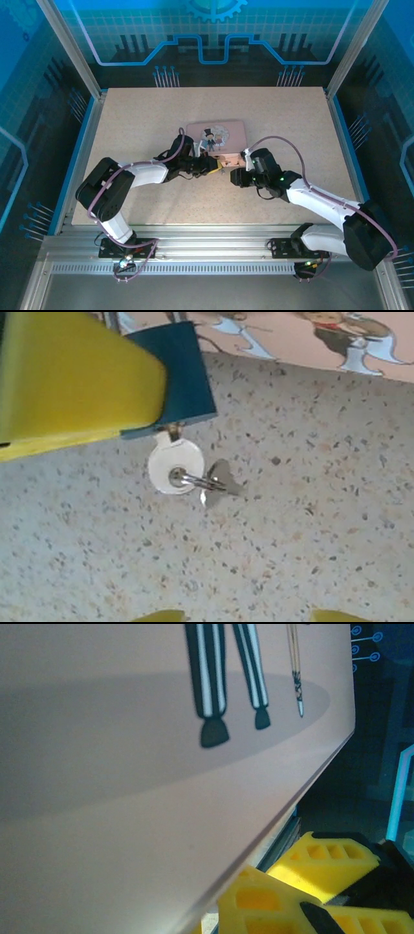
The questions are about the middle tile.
Which is closer to where the photo was taken from, the point at [145, 440] or the point at [351, 342]? the point at [351, 342]
Could you estimate how far the small blue padlock located at [176, 378] is from the camera? 4.8 inches
how far between the point at [401, 320] and the small blue padlock located at [176, 378] 2.1 inches
Give me the depth of the point at [401, 320]. 4.4 inches
Pick the nearer of the point at [263, 475] and the point at [65, 587]. the point at [263, 475]
